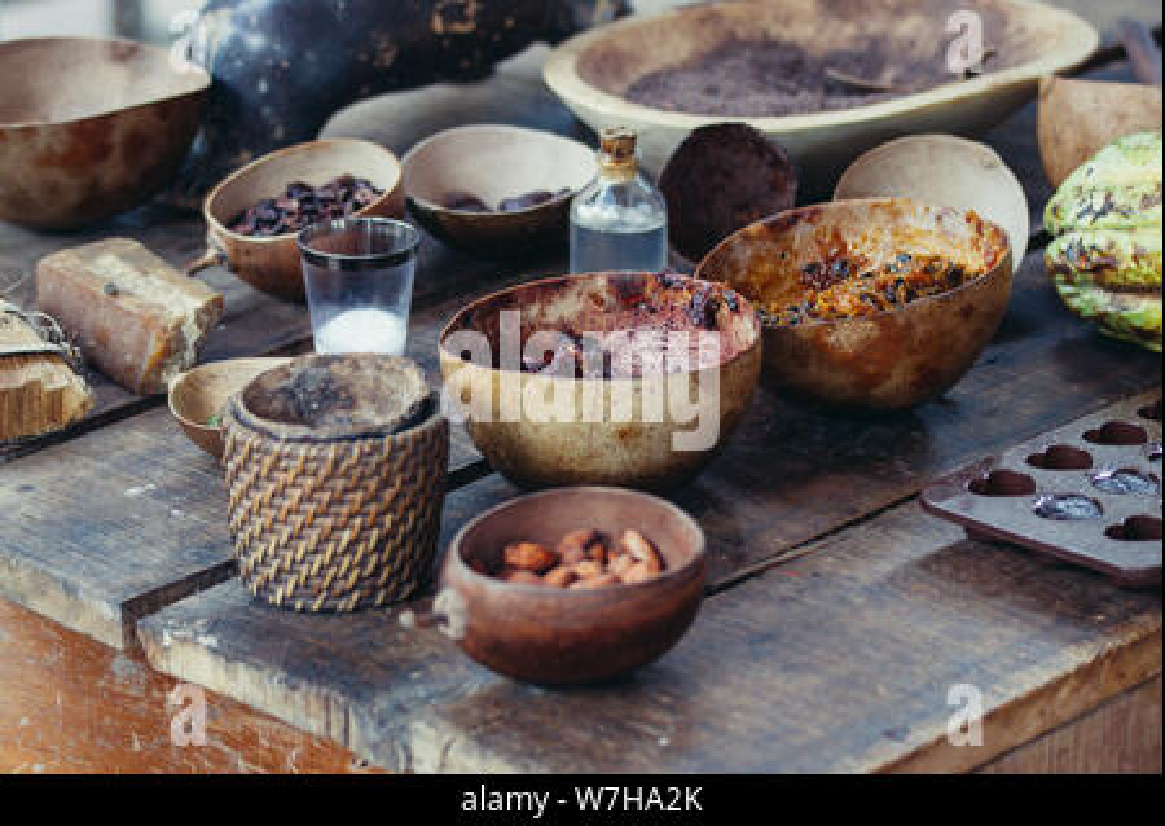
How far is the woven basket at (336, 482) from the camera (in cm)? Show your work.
Edge pixels: (340, 353), (340, 612)
Actual span ≈ 11.5 cm
Apparent span = 612 - 353 = 259 px
Focal length ≈ 2730 px
Depth = focal length * actual span / apparent span = 2730 * 11.5 / 259 = 121.2 cm
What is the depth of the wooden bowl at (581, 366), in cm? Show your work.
Edge pixels: (439, 372), (760, 372)
Actual span ≈ 14.8 cm
Apparent span = 760 - 439 = 321 px
Depth = focal length * actual span / apparent span = 2730 * 14.8 / 321 = 125.9 cm
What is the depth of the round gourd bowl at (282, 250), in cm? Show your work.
Edge pixels: (194, 271), (354, 139)
Actual span ≈ 12.0 cm
Apparent span = sqrt((354 - 194)^2 + (271 - 139)^2) = 207 px
Depth = focal length * actual span / apparent span = 2730 * 12.0 / 207 = 158.3 cm
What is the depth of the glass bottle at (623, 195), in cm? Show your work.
Edge pixels: (617, 129), (617, 272)
Actual span ≈ 7.7 cm
Apparent span = 272 - 129 = 143 px
Depth = focal length * actual span / apparent span = 2730 * 7.7 / 143 = 147.0 cm
